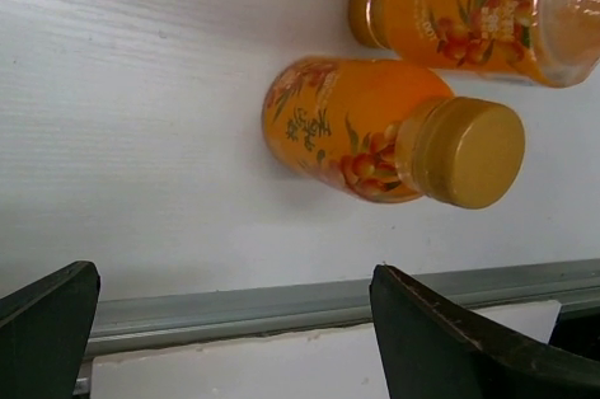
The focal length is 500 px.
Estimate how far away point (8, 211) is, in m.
0.22
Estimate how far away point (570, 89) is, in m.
0.36
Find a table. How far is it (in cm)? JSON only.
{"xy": [45, 99], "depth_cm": 21.2}
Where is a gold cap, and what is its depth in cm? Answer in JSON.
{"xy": [469, 154], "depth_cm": 17.1}
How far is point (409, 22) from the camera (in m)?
0.21
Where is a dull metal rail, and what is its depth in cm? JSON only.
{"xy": [298, 306], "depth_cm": 31.4}
